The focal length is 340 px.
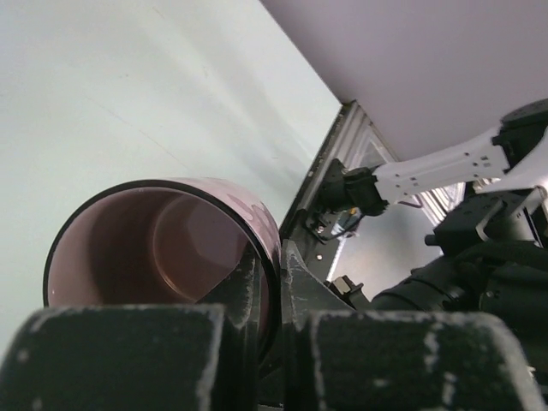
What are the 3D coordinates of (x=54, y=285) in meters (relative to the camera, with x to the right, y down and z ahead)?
(-0.081, 0.028, 0.121)

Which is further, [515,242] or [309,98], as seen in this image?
[309,98]

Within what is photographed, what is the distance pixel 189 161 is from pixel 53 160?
182mm

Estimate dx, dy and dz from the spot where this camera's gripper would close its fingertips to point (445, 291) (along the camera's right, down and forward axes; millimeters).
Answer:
(109, 35, 61)

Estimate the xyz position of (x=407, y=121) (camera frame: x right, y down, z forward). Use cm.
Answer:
(33.2, -22.2, 85.1)

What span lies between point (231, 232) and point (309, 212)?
0.477 meters

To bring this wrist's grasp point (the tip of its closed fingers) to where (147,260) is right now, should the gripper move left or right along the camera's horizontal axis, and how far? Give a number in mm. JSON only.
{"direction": "left", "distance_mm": 66}

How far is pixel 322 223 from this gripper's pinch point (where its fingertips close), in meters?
0.530

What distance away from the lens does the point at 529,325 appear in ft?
0.564

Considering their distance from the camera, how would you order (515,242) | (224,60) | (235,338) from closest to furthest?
(235,338), (515,242), (224,60)

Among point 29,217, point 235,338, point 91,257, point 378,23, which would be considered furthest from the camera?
point 378,23

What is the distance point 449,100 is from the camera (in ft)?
2.514

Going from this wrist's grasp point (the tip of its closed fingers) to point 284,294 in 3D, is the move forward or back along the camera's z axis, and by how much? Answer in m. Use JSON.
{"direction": "back", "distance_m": 0.061}

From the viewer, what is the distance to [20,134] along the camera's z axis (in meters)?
0.388

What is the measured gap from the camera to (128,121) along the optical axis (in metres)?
0.473

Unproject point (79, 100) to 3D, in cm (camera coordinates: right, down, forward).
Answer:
(-26.0, -14.1, 43.6)

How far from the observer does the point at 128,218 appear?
0.154 metres

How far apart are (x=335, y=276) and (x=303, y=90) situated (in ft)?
1.349

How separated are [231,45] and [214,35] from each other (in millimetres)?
37

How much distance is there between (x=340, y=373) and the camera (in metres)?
0.030

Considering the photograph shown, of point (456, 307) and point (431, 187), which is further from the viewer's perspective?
point (431, 187)

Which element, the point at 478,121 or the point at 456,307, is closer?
the point at 456,307

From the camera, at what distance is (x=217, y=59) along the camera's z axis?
23.73 inches

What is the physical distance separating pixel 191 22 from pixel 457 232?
21.96 inches

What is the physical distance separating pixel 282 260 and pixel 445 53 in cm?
75.8

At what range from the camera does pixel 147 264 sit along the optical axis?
0.571 feet

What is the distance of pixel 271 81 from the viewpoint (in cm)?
68.0
